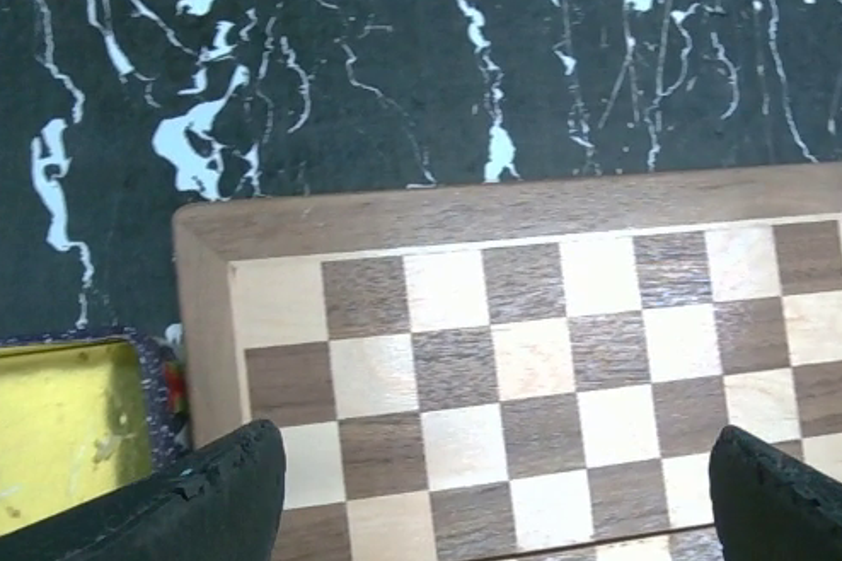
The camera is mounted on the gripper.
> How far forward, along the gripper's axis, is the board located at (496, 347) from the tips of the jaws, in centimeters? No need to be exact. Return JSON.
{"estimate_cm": 10}
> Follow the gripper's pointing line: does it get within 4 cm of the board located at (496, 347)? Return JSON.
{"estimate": false}
